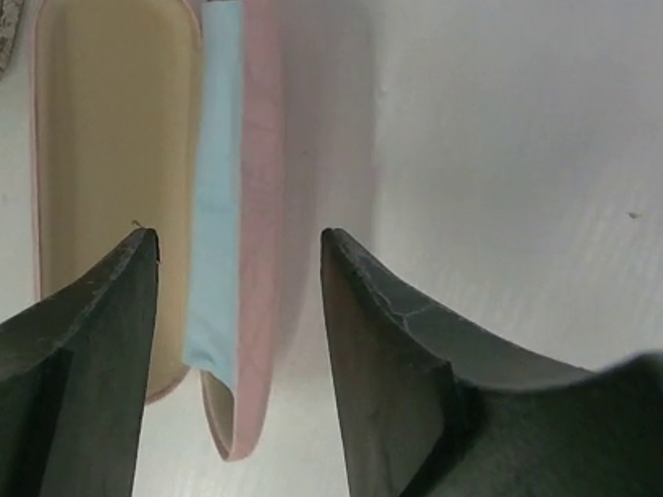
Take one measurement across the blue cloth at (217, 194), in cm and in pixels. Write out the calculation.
True span ≈ 13.2 cm
Edges: (209, 372), (226, 0)
Span in pixels = √((226 - 209)² + (372 - 0)²) = 372 px
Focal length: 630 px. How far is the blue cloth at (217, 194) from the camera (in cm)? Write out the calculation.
Depth = focal length × true span / span in pixels = 630 × 13.2 / 372 = 22.4 cm
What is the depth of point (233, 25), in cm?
19.3
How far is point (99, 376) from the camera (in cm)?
9.0
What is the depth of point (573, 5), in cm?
18.5
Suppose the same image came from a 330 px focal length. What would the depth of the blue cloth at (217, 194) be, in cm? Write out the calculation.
Depth = focal length × true span / span in pixels = 330 × 13.2 / 372 = 11.7 cm
